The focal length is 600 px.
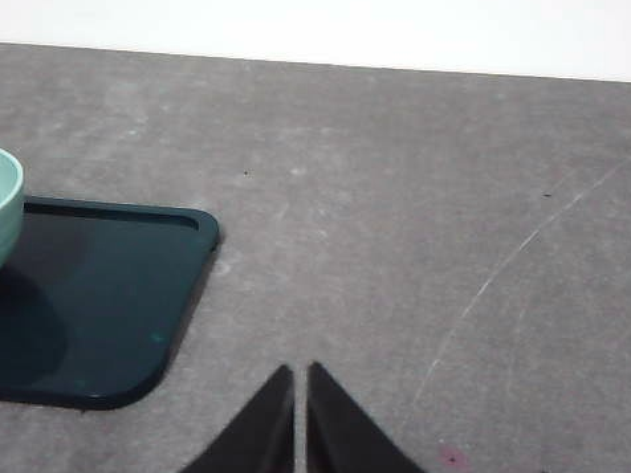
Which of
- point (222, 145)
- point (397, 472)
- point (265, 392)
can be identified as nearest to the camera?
point (397, 472)

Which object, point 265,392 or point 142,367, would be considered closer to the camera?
point 265,392

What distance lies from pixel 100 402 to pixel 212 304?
82mm

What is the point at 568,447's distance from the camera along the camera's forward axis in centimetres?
25.5

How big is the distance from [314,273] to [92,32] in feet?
1.627

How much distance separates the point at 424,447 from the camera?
0.825 feet

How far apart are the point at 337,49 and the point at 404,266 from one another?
39.1 cm

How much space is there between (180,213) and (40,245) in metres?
0.086

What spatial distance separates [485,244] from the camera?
38.5 centimetres

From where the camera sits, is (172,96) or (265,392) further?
(172,96)

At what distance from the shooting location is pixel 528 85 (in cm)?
65.7

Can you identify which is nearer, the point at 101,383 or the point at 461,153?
the point at 101,383

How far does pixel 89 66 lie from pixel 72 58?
0.036m

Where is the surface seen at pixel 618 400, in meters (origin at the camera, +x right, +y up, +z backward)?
(0.138, -0.075, -0.279)

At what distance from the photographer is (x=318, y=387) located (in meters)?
0.108

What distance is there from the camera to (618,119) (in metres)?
0.580

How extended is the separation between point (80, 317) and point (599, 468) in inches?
9.78

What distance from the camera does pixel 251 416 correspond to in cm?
9.8

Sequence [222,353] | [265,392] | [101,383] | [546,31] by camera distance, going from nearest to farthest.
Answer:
[265,392] < [101,383] < [222,353] < [546,31]

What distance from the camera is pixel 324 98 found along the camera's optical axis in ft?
1.965

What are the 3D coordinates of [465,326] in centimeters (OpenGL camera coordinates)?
(7.9, -4.8, -31.8)

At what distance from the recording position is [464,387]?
0.923 feet

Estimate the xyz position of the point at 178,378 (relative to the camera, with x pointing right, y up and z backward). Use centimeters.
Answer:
(-6.4, -6.6, -27.6)
